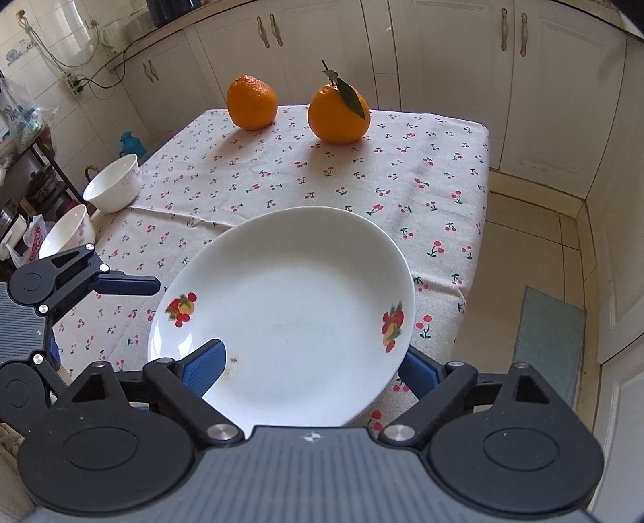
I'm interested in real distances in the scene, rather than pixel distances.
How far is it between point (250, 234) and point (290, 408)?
0.414 feet

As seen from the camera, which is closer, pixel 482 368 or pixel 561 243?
pixel 482 368

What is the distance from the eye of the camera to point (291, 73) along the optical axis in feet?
3.195

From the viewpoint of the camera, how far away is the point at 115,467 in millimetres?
38

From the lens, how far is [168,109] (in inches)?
56.06

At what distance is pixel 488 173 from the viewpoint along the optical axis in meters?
0.297

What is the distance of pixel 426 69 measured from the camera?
0.740 meters

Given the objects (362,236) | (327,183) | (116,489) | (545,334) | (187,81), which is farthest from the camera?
(187,81)

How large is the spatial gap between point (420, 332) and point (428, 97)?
0.942 meters

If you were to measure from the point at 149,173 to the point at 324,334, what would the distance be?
460 millimetres

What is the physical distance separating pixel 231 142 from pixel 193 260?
1.002 ft

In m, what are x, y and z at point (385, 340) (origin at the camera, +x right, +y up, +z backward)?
(0.037, -0.032, -0.146)

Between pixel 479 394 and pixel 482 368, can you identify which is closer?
pixel 479 394

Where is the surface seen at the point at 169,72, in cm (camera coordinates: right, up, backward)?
(-74.6, 106.9, -116.9)

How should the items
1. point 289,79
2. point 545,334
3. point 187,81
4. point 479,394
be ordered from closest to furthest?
point 479,394 < point 545,334 < point 289,79 < point 187,81

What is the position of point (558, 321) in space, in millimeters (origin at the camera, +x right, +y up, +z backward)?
(718, -131, -647)

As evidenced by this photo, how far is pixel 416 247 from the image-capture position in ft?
0.818

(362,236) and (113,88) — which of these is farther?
(113,88)

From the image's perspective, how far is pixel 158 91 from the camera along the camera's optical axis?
1.318 meters

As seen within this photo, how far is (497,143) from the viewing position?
0.815 meters

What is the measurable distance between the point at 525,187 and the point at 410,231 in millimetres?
972

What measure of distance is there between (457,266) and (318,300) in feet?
0.411

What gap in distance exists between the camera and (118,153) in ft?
5.060
